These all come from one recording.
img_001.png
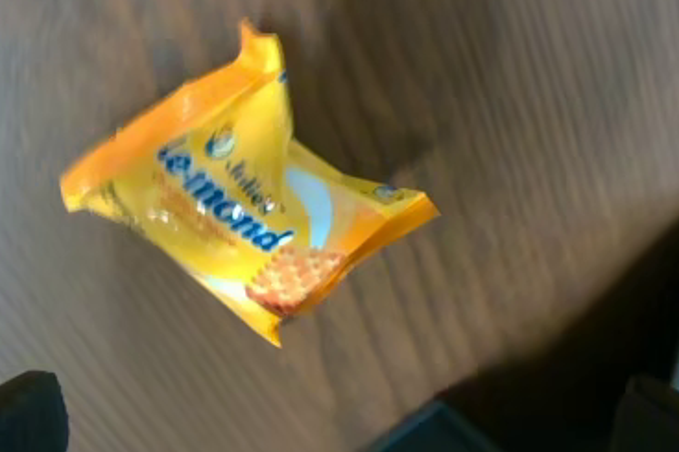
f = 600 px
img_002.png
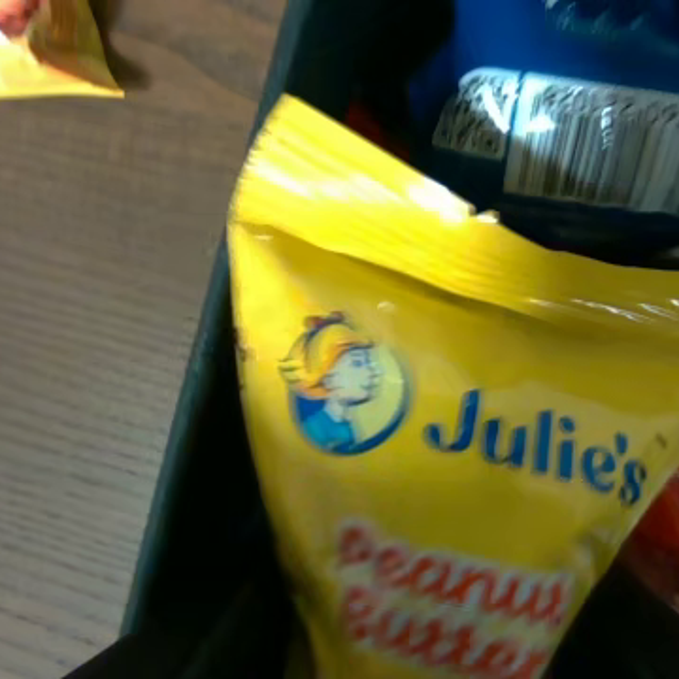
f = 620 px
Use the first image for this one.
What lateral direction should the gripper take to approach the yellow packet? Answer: left
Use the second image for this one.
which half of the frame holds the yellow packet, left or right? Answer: right
